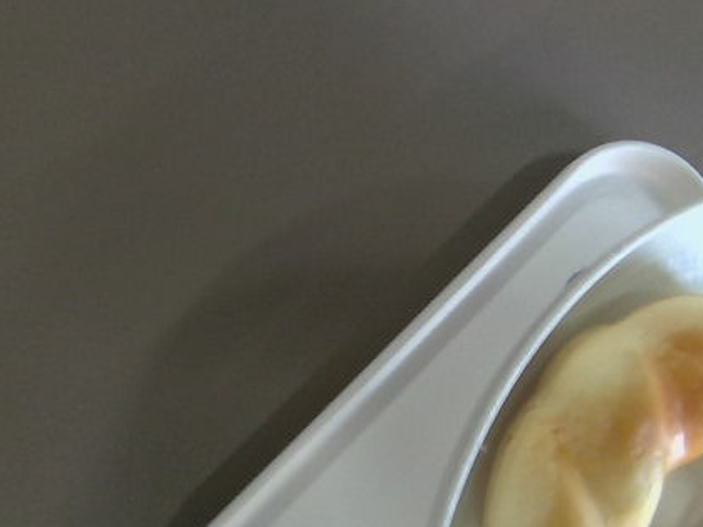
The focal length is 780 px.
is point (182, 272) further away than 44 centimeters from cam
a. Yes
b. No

b

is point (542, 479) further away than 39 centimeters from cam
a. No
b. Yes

a

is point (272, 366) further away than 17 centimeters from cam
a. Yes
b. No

a

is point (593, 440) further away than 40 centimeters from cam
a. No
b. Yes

a

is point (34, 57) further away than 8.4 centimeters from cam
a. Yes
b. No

a

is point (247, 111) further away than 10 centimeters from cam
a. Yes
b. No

a

